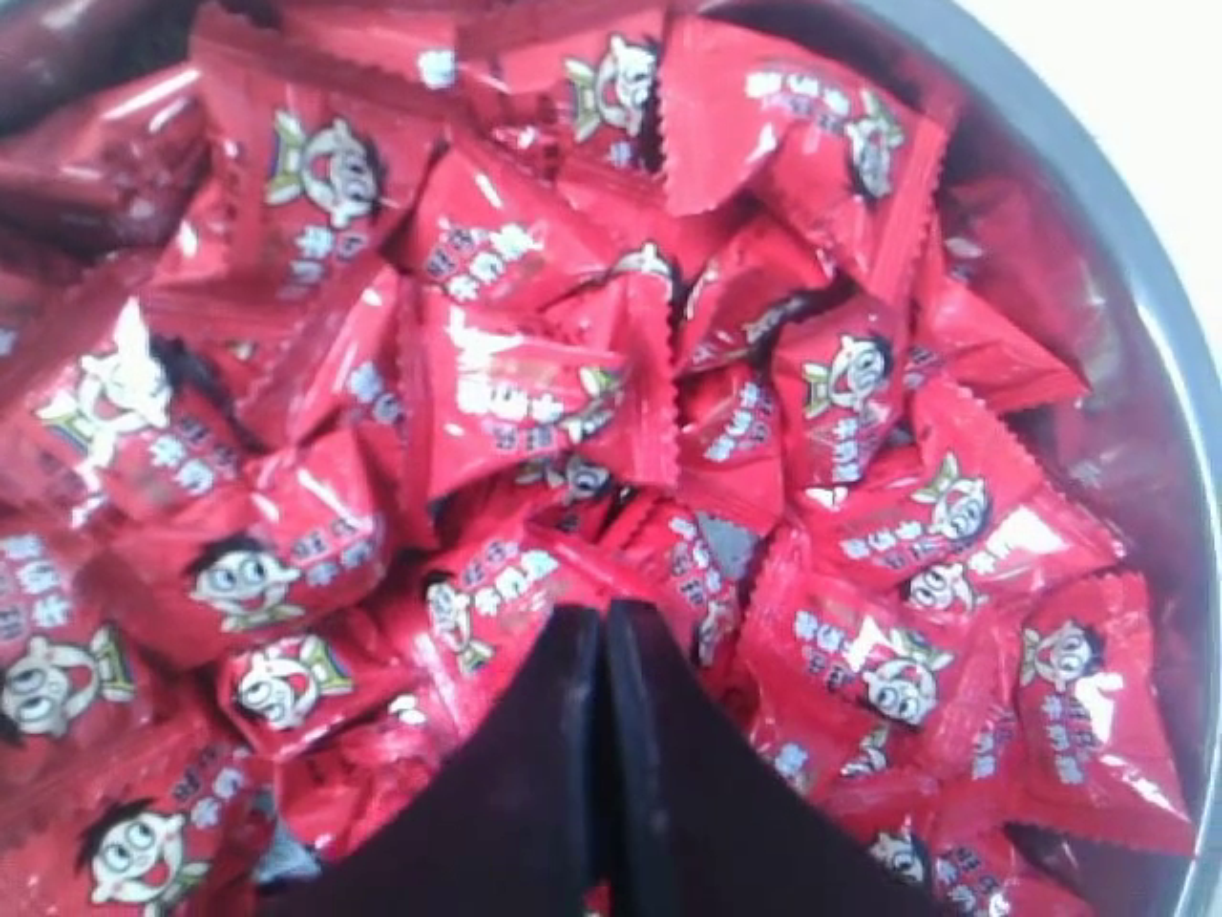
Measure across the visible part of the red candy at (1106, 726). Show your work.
Real size ≈ 4.3 cm
Opposite edges: (1103, 839), (1111, 575)
Size in the image = sqrt((1111 - 1103)^2 + (839 - 575)^2) = 264 px
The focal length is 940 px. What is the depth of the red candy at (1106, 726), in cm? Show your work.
Distance from the camera = focal length * real size / size in the image = 940 * 4.3 / 264 = 15.3 cm
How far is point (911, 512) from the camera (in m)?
0.158
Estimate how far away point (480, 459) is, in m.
0.129
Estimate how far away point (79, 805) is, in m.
0.122
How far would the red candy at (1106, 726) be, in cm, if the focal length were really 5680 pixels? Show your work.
Distance from the camera = focal length * real size / size in the image = 5680 * 4.3 / 264 = 92.5 cm
